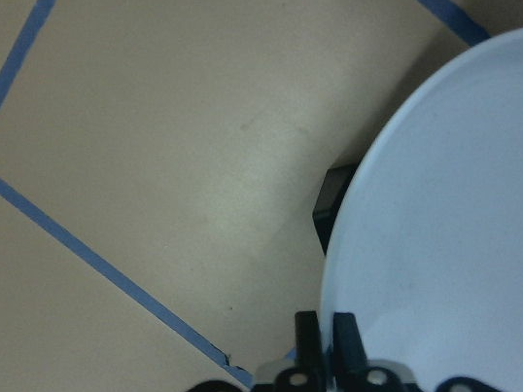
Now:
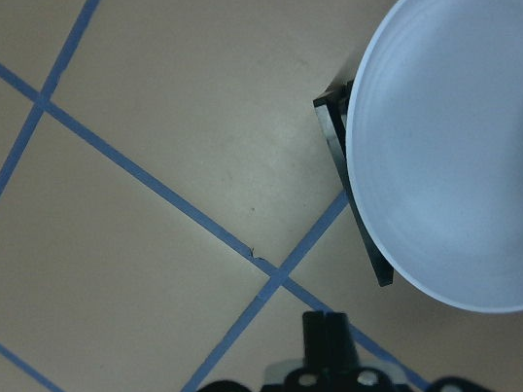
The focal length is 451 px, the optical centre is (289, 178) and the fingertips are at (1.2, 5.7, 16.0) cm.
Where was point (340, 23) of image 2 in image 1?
[352, 84]
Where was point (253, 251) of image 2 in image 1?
[229, 358]
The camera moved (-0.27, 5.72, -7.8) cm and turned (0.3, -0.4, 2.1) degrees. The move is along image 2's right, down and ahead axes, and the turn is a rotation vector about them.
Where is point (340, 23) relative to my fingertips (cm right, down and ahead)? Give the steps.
Same point in image 1: (352, 84)
Lens distortion: small
Without the rotation = (352, 84) rotated by (-0.3, 0.4, -2.1) degrees = (352, 84)
Shift in y = 84 - 23 = 61 px
Pixels from centre = 84 - 178 = -94 px
Depth = (focal length × move down - pixels from centre × move ahead) / shift = (451 × 5.72 - (-94) × (-7.8)) / 61 = (2579.72 - 733.2) / 61 = 1846.52 / 61 = 30.3 cm
Right of the camera = (x - centre x) × depth / focal length = (340 - 289) × 30.3 / 451 = 3.4 cm
Down from the camera = (y - centre y) × depth / focal length = (23 - 178) × 30.3 / 451 = -10.4 cm
From the fingertips = (right, down, depth) - fingertips = (3.4, -10.4, 30.3) - (1.2, 5.7, 16.0) = (2.2, -16.1, 14.3) cm
Is that point where the fingertips would close? no
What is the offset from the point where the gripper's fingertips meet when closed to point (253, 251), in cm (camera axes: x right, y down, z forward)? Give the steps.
Same point in image 1: (229, 358)
Lens distortion: small
Without the rotation = (229, 358) rotated by (-0.3, 0.4, -2.1) degrees = (239, 363)
Shift in y = 363 - 251 = 112 px
Pixels from centre = 363 - 178 = 185 px
Depth = (focal length × move down - pixels from centre × move ahead) / shift = (451 × 5.72 - 185 × (-7.8)) / 112 = (2579.72 - (-1443)) / 112 = 4022.72 / 112 = 35.9 cm
Right of the camera = (x - centre x) × depth / focal length = (253 - 289) × 35.9 / 451 = -2.9 cm
Down from the camera = (y - centre y) × depth / focal length = (251 - 178) × 35.9 / 451 = 5.8 cm
From the fingertips = (right, down, depth) - fingertips = (-2.9, 5.8, 35.9) - (1.2, 5.7, 16.0) = (-4.1, 0.1, 19.9) cm
Is that point where the fingertips would close? no
